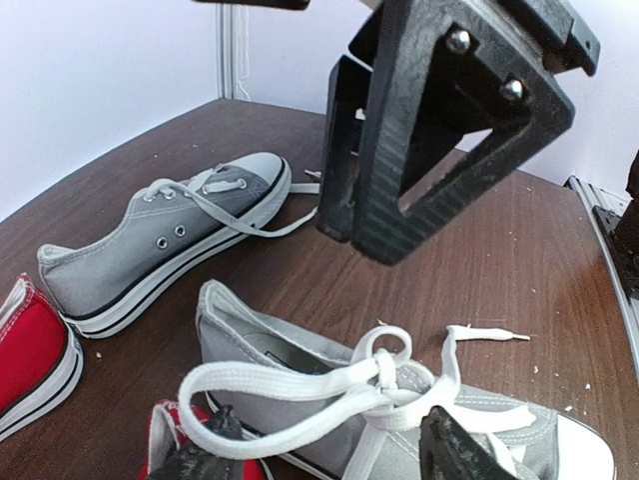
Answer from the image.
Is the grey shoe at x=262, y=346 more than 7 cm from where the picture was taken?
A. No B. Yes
B
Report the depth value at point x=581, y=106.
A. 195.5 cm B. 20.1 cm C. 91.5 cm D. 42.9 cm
D
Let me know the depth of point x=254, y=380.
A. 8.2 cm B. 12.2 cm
A
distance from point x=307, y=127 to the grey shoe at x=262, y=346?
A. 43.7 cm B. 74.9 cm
A
